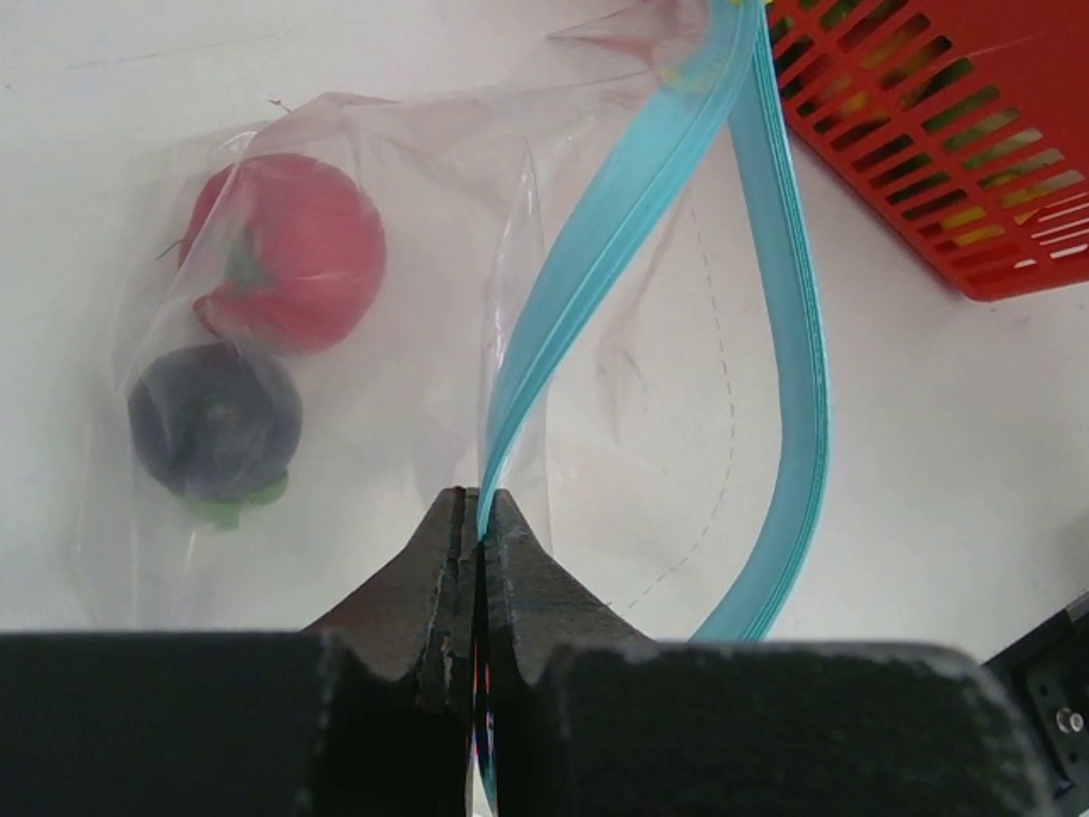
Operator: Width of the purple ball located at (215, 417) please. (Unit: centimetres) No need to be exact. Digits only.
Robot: 7
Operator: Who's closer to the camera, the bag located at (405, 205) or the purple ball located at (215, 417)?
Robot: purple ball
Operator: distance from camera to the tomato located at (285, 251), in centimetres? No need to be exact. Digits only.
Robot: 34
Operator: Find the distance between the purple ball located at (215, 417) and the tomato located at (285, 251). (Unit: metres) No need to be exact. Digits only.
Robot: 0.08
